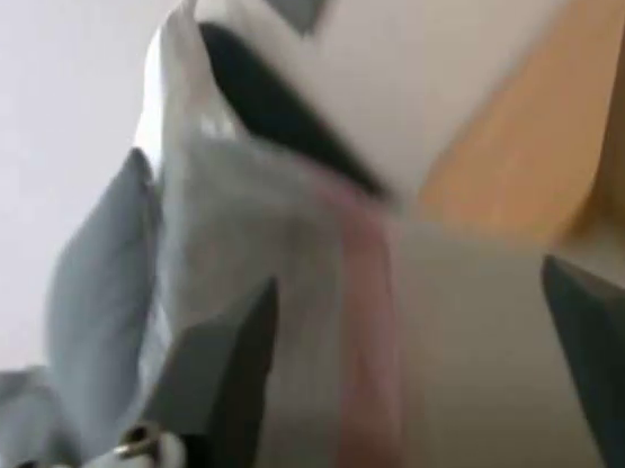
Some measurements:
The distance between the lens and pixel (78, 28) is 103 cm.
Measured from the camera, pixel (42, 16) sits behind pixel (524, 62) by 42 cm.
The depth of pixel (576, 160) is 36 cm.
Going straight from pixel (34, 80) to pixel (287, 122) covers 62 cm.
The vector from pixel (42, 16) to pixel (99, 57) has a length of 12 cm.
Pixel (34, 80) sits 118 cm from the camera.
